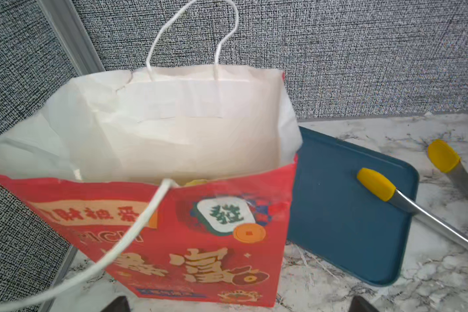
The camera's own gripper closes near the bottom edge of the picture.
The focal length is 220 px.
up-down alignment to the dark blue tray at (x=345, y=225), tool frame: 14.6 cm down
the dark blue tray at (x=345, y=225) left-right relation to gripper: right
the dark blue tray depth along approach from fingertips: 23.8 cm
